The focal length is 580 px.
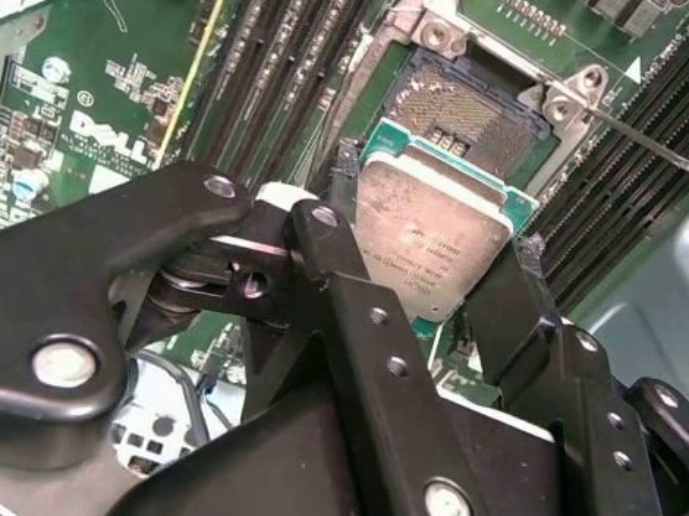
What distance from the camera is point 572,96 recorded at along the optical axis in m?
0.175

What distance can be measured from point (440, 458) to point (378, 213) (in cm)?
8.5

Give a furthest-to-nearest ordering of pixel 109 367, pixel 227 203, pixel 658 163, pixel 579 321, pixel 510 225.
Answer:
pixel 579 321 > pixel 658 163 > pixel 510 225 > pixel 227 203 > pixel 109 367

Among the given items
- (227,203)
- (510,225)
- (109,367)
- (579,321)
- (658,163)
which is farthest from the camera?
(579,321)

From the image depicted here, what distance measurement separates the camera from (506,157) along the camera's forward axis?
0.191m

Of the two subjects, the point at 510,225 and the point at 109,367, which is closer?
the point at 109,367

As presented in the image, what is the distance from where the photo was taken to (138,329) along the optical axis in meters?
0.102

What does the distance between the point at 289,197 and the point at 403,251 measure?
37mm

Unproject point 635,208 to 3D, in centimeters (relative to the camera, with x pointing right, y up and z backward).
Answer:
(10.3, 1.7, -19.8)

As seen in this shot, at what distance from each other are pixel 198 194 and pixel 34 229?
30mm

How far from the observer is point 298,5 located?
0.558 ft

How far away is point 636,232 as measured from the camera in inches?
8.04

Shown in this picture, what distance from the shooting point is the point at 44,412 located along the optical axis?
58 mm

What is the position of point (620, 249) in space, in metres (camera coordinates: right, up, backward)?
(0.103, 0.003, -0.210)

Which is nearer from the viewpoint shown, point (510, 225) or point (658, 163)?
point (510, 225)

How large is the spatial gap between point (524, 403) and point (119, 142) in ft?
0.520

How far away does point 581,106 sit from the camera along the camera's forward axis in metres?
0.177

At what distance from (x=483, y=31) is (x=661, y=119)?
0.216ft

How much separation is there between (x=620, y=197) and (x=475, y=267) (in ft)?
0.267

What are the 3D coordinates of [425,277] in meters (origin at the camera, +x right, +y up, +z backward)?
(0.022, -0.005, -0.154)

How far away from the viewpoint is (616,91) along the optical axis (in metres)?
0.178

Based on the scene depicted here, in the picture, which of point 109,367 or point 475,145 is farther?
point 475,145

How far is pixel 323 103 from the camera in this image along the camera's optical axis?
0.187 metres
